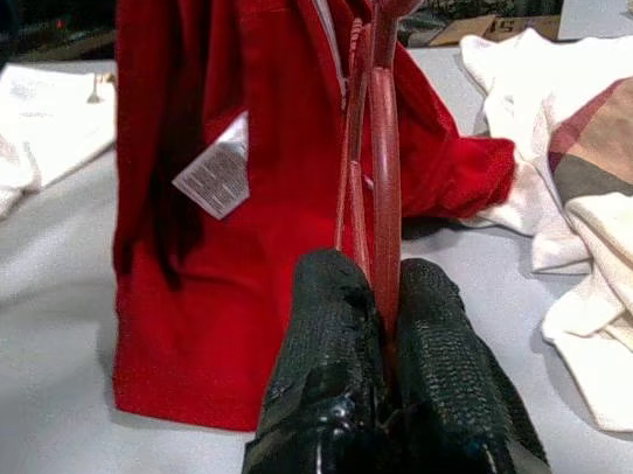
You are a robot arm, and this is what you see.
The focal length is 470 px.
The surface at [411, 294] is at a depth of 78 millimeters.
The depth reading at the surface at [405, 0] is 83 millimeters.
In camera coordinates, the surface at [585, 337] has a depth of 210 millimeters.
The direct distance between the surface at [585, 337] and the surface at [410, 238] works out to 125 millimeters.
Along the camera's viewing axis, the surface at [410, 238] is 310 millimeters out.
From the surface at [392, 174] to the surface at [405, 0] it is 32 millimeters.
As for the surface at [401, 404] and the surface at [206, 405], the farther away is the surface at [206, 405].
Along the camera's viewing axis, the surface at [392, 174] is 81 millimeters out.
